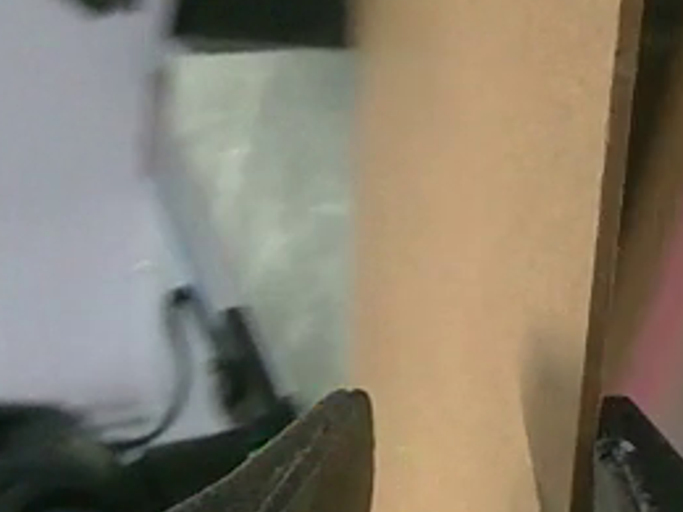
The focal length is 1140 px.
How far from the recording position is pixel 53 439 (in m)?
0.518

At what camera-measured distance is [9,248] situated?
795 mm

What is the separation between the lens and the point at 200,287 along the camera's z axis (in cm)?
70.4

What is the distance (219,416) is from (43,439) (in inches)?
6.00

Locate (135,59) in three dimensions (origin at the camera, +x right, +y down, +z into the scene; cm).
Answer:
(-12.5, -12.2, 73.9)

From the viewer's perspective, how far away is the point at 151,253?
821 mm

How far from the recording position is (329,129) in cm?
47.1

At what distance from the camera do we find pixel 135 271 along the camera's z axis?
0.848m

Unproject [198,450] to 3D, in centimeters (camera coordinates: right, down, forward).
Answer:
(-6.4, 9.1, 54.7)

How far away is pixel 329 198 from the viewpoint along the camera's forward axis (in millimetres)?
481

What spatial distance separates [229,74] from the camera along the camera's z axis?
1.950ft

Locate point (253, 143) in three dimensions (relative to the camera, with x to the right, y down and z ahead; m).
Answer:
(-0.040, -0.055, 0.569)

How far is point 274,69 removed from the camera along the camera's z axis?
526mm
